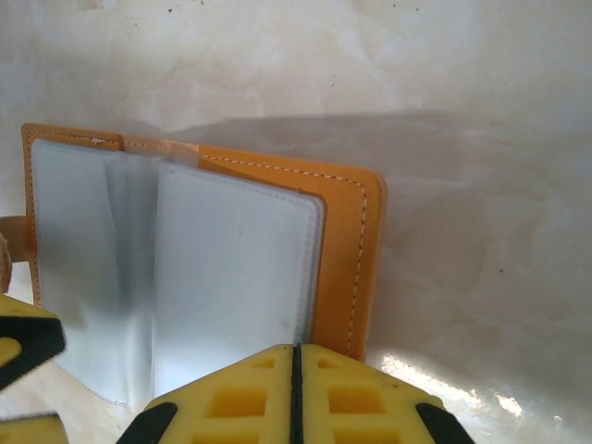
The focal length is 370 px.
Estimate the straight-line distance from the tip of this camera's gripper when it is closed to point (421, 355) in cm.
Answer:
3.5

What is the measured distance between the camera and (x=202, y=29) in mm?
113

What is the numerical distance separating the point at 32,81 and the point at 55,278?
83 millimetres

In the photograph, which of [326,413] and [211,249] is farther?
[211,249]

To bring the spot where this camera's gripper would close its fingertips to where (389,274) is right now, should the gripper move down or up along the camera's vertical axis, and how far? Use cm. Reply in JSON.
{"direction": "up", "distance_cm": 2.2}

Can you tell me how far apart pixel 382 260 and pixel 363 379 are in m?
0.037

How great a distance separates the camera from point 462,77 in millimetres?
85

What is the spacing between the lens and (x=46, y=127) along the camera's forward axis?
5.78 inches

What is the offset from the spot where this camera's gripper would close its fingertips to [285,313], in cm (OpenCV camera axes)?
(-0.3, -1.2, 0.2)

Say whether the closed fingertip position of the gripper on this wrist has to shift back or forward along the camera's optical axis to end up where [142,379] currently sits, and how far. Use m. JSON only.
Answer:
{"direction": "forward", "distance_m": 0.042}

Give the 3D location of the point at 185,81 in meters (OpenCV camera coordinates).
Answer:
(-0.036, -0.047, 0.119)

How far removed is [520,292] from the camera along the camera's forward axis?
87mm

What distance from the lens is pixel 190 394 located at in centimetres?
6.7

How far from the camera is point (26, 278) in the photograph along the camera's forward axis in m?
0.177

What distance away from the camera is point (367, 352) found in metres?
0.107

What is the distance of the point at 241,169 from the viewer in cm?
10.1

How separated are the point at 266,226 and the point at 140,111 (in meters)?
0.072

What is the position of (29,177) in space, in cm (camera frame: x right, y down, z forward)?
(-10.8, -2.0, 14.6)

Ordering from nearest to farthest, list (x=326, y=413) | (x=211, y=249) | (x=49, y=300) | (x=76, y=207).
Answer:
(x=326, y=413)
(x=211, y=249)
(x=76, y=207)
(x=49, y=300)

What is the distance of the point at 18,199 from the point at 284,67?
5.78 inches

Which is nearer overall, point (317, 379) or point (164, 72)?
point (317, 379)

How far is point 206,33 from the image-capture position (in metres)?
0.113

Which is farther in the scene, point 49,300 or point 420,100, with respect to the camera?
point 49,300

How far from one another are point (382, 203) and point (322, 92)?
0.122ft

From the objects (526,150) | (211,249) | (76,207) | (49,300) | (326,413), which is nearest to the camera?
(326,413)

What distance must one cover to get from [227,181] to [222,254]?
2.1 cm

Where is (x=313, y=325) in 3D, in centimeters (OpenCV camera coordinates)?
(0.4, 2.6, 9.5)
